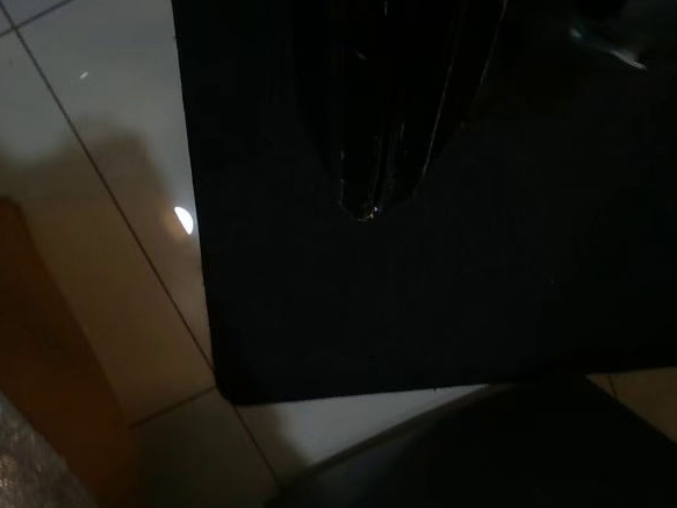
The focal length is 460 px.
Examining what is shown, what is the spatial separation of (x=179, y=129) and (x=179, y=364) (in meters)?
0.36

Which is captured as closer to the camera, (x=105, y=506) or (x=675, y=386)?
(x=105, y=506)

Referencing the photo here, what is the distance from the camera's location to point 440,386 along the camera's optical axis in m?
0.76

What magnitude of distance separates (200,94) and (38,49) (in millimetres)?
210

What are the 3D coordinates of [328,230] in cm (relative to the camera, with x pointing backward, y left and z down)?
(-68.0, 1.5, -3.4)

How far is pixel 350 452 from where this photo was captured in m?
0.77

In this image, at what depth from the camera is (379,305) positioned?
710 mm

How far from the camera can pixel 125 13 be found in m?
0.60

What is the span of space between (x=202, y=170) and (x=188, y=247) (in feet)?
0.38

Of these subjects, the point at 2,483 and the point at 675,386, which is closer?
the point at 2,483

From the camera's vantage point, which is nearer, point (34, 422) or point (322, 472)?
point (34, 422)

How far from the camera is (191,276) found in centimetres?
68.4

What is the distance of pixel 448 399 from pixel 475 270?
8.86 inches

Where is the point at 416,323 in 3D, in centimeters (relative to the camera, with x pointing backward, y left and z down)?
(-72.5, -12.3, 11.0)

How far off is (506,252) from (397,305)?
187mm

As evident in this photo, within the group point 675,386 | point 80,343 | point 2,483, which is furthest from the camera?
point 675,386

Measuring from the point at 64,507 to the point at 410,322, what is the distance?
1.642ft

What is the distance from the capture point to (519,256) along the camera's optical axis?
0.72 m

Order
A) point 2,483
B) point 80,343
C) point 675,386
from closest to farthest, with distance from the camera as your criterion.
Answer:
point 2,483 → point 80,343 → point 675,386

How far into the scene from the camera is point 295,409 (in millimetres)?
745

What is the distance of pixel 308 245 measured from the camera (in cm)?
68.2

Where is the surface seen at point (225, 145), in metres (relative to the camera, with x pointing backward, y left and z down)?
(-0.646, 0.158, -0.151)

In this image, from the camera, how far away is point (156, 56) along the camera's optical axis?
24.07 inches
